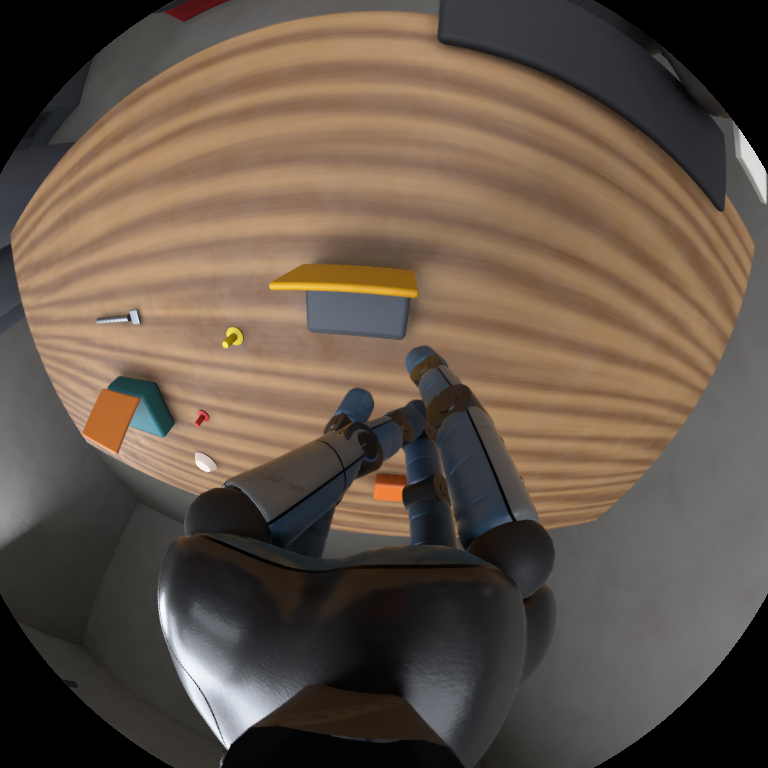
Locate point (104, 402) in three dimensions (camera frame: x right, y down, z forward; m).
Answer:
(-0.490, 0.032, 0.274)

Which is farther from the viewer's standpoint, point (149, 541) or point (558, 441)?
point (149, 541)

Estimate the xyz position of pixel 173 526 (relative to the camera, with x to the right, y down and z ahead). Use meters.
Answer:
(-3.664, 2.480, 3.075)

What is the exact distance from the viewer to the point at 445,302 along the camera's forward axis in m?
0.247

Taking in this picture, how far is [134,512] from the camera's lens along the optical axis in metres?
2.970

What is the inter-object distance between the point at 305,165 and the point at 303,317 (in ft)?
0.515

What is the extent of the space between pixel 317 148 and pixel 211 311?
21.6 centimetres

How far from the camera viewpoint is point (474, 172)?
6.69 inches

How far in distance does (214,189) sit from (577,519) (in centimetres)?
101.0

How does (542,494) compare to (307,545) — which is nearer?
(307,545)

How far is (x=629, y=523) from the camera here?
3.372 ft

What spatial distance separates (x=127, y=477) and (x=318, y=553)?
4.861 metres

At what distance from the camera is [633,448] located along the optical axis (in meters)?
0.367

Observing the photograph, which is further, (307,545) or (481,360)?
(481,360)

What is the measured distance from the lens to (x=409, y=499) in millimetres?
111

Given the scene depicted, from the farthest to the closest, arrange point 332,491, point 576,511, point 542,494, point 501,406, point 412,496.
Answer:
point 576,511 → point 542,494 → point 501,406 → point 412,496 → point 332,491

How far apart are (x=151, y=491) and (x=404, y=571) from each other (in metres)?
4.527

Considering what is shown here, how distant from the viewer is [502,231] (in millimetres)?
199

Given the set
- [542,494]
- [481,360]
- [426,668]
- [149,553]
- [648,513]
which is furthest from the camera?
[149,553]

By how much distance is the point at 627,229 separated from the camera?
16.6 cm

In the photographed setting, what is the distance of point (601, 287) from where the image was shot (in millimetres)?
213

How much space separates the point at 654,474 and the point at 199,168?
216.8cm

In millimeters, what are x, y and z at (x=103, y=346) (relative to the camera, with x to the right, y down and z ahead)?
(-541, -72, 297)
